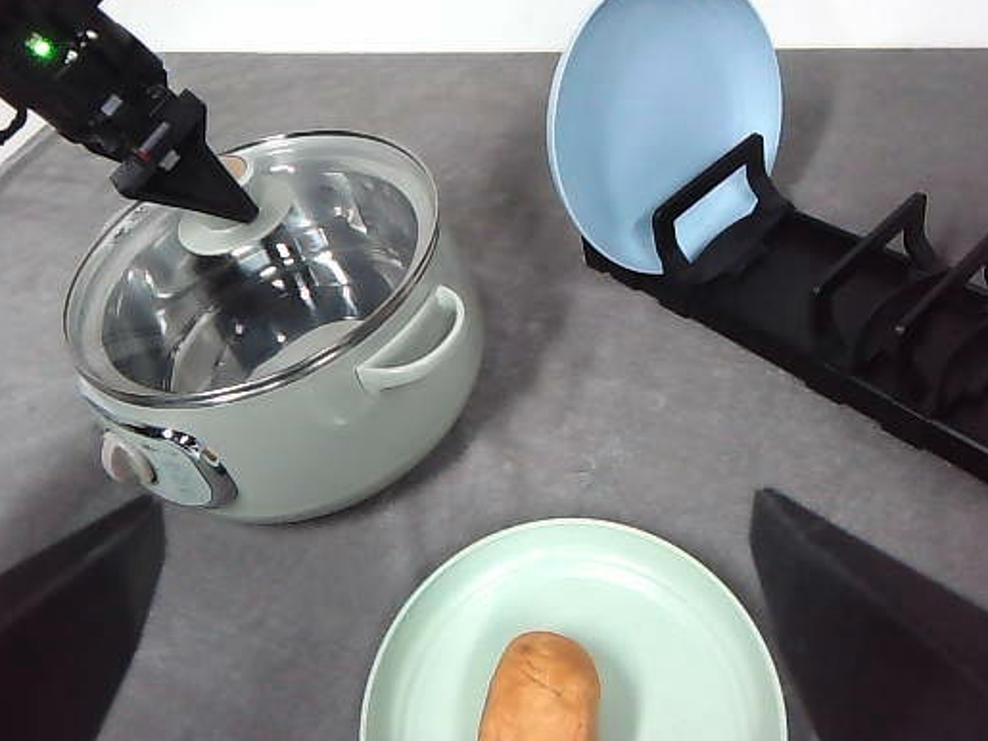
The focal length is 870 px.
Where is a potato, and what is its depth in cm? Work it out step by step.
Pixel: (538, 703)
Edges: (486, 703), (597, 703)
Size in the image = 597 - 486 = 111 px
Real size: about 5.0 cm
Distance = focal length * real size / size in the image = 870 * 5.0 / 111 = 39.2 cm
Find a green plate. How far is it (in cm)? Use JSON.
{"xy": [634, 592], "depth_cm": 45.9}
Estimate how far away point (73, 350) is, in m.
0.510
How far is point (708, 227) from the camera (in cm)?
61.2
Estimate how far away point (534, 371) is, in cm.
59.3
